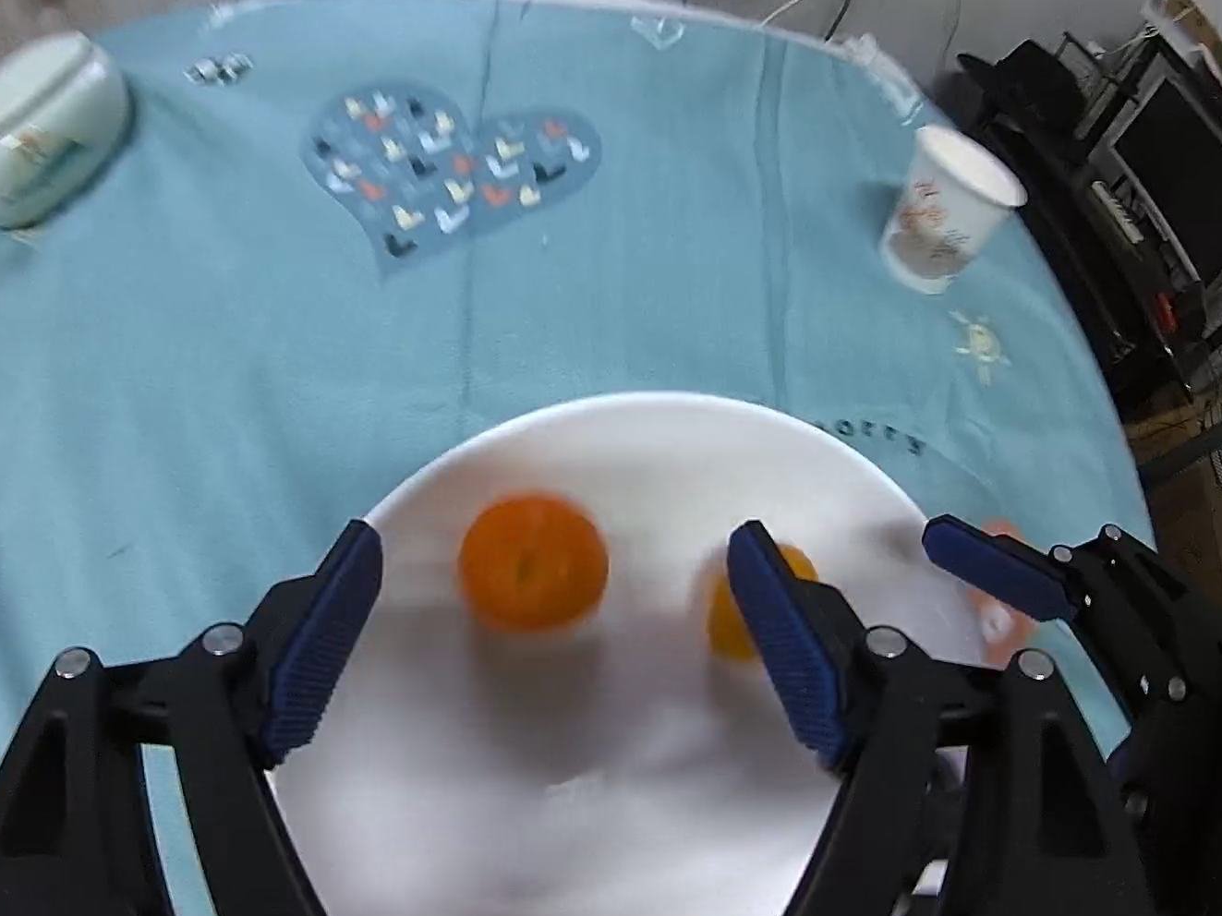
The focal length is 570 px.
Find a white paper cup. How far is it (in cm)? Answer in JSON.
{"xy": [946, 221], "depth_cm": 24.5}
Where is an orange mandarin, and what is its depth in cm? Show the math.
Location: (535, 574)
Endpoints: (456, 564), (608, 564)
Size in pixels = 608 − 456 = 152 px
Physical size ≈ 4.5 cm
Distance from the camera = focal length × physical size ÷ size in pixels = 570 × 4.5 ÷ 152 = 16.9 cm
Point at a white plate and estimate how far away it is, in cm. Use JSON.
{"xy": [646, 438], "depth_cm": 19.0}
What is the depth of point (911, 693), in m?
0.059
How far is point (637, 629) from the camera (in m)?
0.179
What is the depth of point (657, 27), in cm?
37.7
